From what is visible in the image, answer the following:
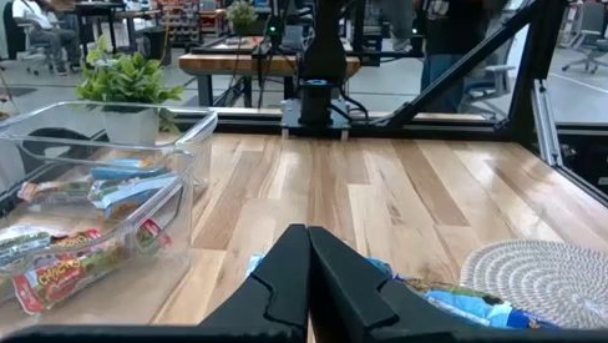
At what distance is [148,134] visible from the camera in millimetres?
648

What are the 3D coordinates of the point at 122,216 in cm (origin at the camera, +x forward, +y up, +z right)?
(45.5, -5.2, -21.2)

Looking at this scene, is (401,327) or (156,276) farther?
(156,276)

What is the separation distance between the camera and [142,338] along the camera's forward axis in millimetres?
33

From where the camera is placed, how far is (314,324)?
9.1 cm

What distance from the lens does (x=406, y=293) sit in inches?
2.69

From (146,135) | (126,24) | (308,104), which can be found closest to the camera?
(146,135)

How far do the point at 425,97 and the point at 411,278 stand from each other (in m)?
0.48

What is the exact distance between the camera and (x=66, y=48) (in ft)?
13.33

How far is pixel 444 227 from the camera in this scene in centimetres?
46.6

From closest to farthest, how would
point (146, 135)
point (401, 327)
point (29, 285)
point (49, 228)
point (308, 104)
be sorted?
point (401, 327) → point (29, 285) → point (49, 228) → point (146, 135) → point (308, 104)

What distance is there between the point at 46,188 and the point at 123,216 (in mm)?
110

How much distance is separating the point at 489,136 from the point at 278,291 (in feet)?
2.55

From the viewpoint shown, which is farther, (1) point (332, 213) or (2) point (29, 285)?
(1) point (332, 213)

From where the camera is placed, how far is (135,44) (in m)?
4.11

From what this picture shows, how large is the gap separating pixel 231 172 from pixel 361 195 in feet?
0.64

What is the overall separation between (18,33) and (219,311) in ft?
16.73

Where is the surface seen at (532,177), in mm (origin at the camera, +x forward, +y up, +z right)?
(609, -9, 332)

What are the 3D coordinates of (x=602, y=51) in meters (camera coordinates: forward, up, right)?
(4.033, 1.140, 2.835)

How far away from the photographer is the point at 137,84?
2.133ft

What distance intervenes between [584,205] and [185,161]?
0.49 meters

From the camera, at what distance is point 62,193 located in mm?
471

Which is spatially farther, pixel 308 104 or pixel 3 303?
pixel 308 104
